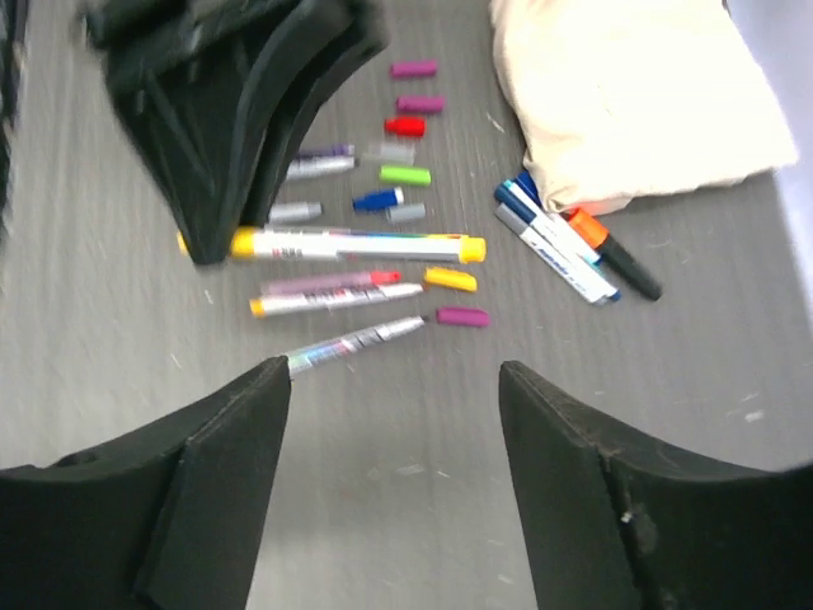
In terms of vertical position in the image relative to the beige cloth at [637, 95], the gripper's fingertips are further down.
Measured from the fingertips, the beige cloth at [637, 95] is 44 cm away.
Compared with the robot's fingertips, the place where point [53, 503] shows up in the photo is lower.
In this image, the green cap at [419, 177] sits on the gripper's right.
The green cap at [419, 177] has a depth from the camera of 41 cm.
